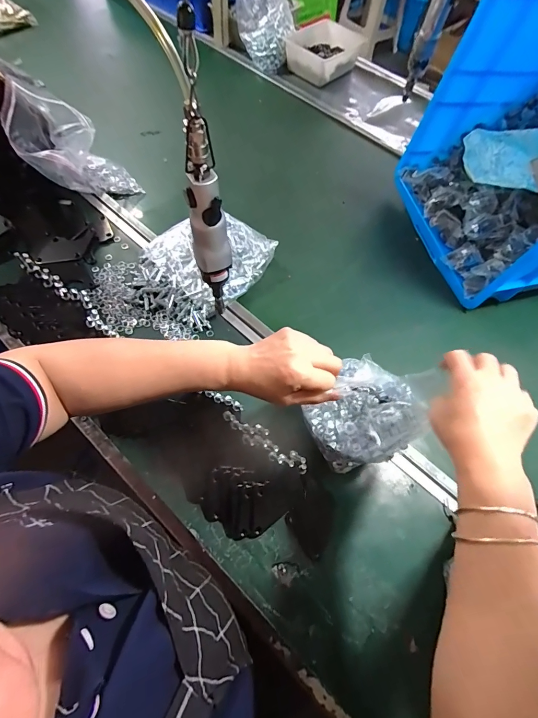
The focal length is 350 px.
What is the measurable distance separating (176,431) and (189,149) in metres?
0.361

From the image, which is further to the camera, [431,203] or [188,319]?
[431,203]

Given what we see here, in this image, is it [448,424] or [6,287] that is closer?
[448,424]

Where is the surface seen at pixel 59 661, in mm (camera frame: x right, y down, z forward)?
(-115, 167, 194)

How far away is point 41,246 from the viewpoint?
2.144ft

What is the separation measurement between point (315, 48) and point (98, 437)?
1.190m

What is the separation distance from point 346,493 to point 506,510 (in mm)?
258

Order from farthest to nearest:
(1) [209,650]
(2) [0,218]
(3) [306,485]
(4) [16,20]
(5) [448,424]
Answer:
(4) [16,20] → (2) [0,218] → (3) [306,485] → (5) [448,424] → (1) [209,650]

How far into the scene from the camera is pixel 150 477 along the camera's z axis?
0.496m

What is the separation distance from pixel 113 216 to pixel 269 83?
0.642 metres

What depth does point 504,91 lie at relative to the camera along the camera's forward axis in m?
0.672

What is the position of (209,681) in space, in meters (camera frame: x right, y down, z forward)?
(-0.040, 0.215, 0.235)

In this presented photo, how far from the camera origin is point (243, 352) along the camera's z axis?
1.226 feet

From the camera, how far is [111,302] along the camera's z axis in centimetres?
62.0

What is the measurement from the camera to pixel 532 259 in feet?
1.784

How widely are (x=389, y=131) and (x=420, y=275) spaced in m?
0.478

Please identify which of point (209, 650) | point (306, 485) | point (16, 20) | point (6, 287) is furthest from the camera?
point (16, 20)

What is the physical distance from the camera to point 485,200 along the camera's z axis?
2.220 feet

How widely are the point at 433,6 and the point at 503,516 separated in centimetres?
89.2

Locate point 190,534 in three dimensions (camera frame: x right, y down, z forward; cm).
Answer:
(-10.6, 23.8, 47.7)

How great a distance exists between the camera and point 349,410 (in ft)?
1.499

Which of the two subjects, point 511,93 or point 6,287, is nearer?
point 6,287

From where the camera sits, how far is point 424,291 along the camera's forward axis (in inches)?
27.87
